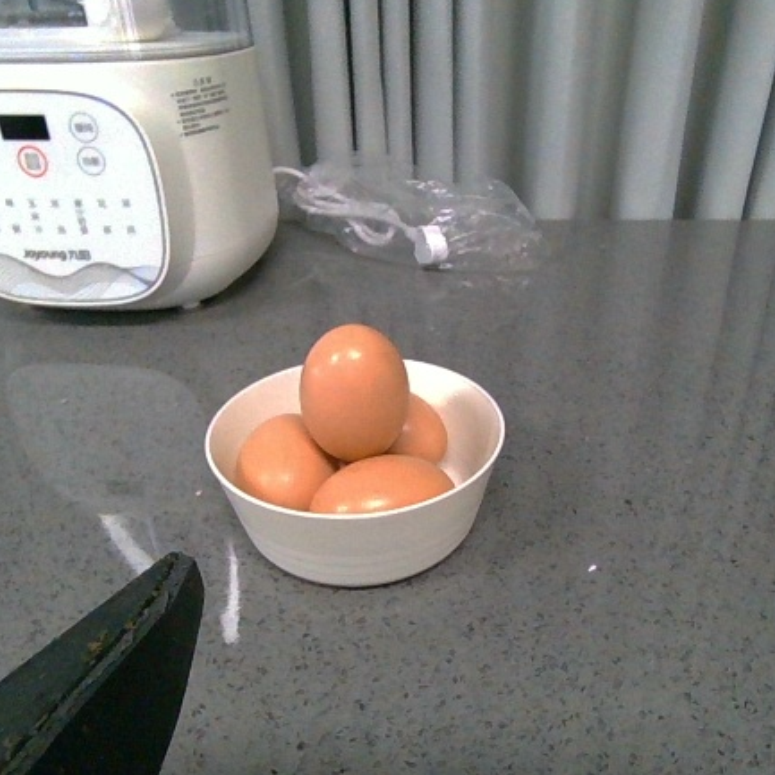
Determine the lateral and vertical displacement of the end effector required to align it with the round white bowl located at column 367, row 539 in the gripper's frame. 2.7 cm to the left, 9.1 cm down
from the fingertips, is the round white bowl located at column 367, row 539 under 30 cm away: yes
